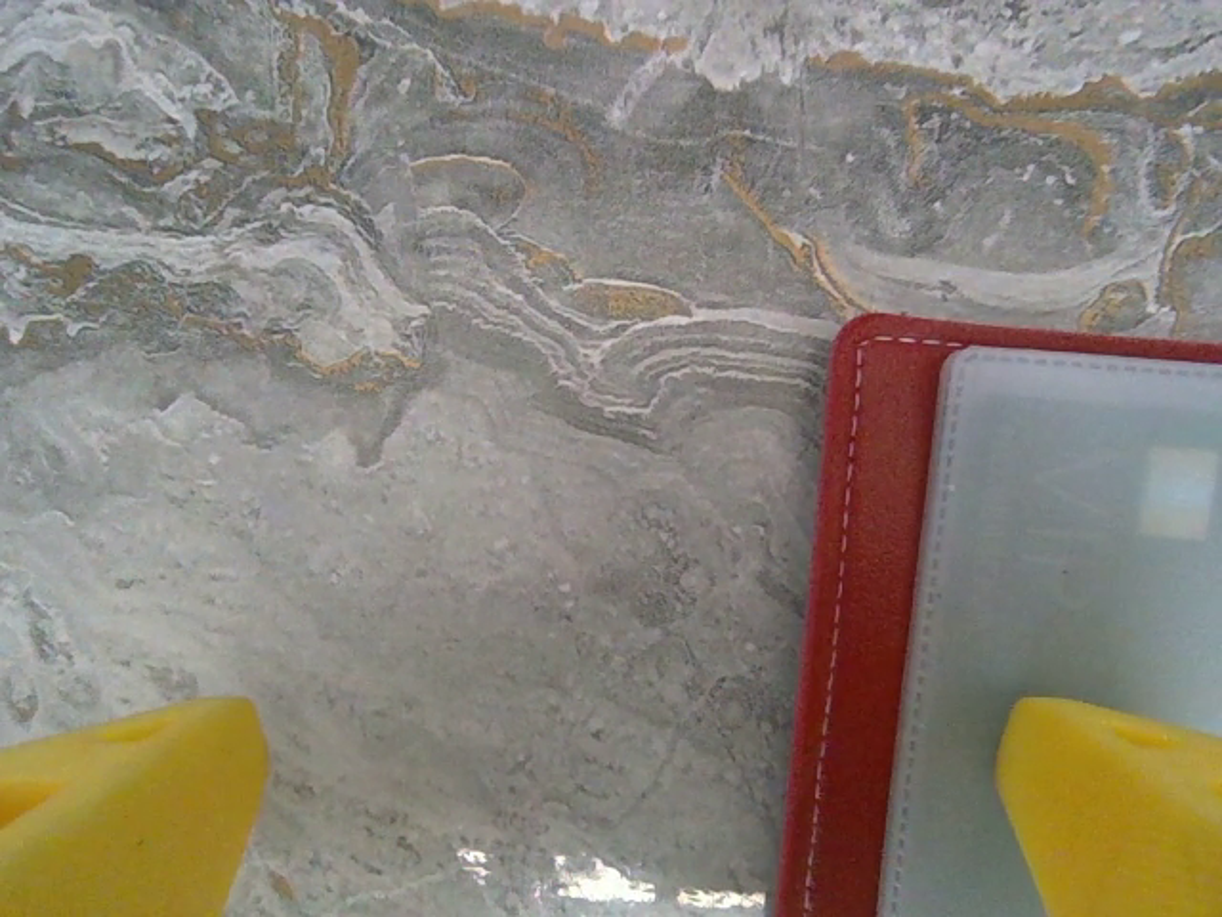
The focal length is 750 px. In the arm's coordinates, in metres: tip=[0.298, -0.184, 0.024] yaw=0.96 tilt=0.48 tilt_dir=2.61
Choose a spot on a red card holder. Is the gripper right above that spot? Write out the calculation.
Red card holder: pixel (888, 358)
Going straight down, the gripper lands at: (634, 715)
Error right in the image ≈ 0.033 m
Error up in the image ≈ 0.049 m
Image right, in the arm's axes = (cos(yaw), sin(yaw)) = (cos(0.96), sin(0.96)) = (0.574, 0.819)
Image up, in the arm's axes = (-sin(yaw), cos(yaw)) = (-0.819, 0.574)
Move = error right * image right + error up * image up = 0.033 * (0.574, 0.819) + 0.049 * (-0.819, 0.574) = (-0.021, 0.055) m
Goal = tip + move = (0.298, -0.184) + (-0.021, 0.055) = (0.277, -0.129) m
Distance to move = sqrt((-0.021)^2 + 0.055^2) = 0.059 m
Lined up (within 0.02 m)? 0.059 >= 0.02, so no
